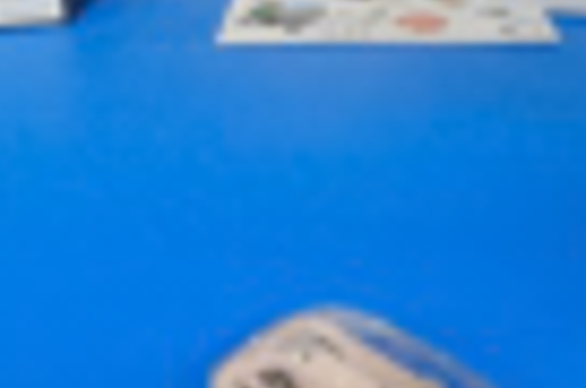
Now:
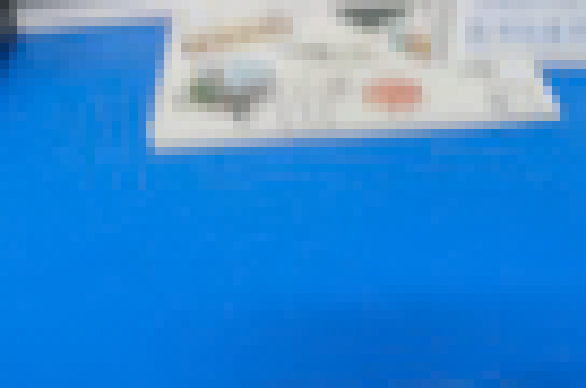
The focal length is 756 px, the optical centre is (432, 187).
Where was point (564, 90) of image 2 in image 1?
[568, 30]
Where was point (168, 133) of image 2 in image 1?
[232, 38]
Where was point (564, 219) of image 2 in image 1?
[551, 103]
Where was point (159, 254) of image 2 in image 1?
[215, 106]
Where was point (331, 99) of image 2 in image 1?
[369, 23]
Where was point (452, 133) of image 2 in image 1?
[466, 48]
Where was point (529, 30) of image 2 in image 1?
out of view
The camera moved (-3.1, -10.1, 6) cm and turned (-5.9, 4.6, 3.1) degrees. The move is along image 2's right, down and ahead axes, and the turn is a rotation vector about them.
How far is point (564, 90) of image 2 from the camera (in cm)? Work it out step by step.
In image 1: (568, 30)
Lens distortion: small
With the camera's turn undone = (568, 30) rotated by (5.9, -4.6, -3.1) degrees = (498, -57)
Shift in y = -57 - 90 = -147 px
Pixels from centre = -57 - 187 = -244 px
Depth = (focal length * move down - pixels from centre * move ahead) / shift = (756 * (-10.1) - (-244) * 6) / (-147) = (-7635.6 - (-1464)) / (-147) = -6171.6 / (-147) = 42.0 cm
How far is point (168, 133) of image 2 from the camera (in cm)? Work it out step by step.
In image 1: (232, 38)
Lens distortion: too large to triangulate
Depth ≈ 36.5 cm
